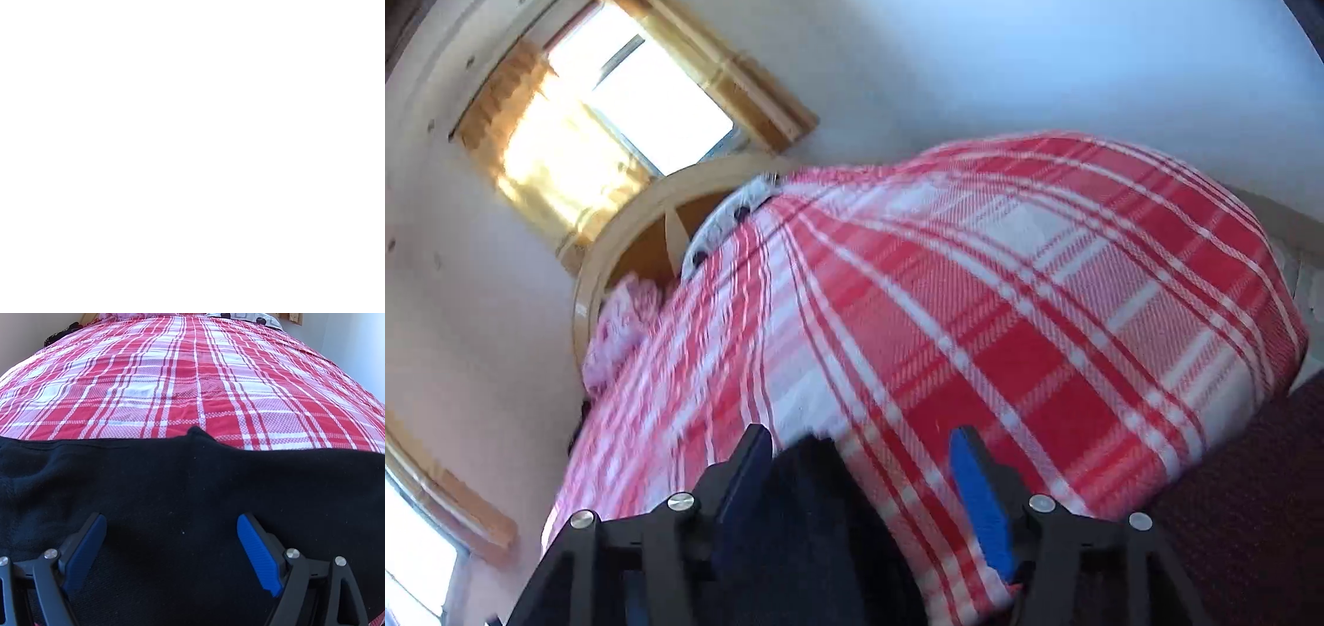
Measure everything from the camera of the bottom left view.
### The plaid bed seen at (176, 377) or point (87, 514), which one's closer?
Point (87, 514) is in front.

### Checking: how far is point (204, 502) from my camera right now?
Roughly 4.8 in.

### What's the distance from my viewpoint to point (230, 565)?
Maybe 3.9 in.

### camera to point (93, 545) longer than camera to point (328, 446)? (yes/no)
no

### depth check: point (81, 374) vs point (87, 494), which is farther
The more distant is point (81, 374).

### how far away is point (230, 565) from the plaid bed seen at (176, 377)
I'd say 10.4 in.

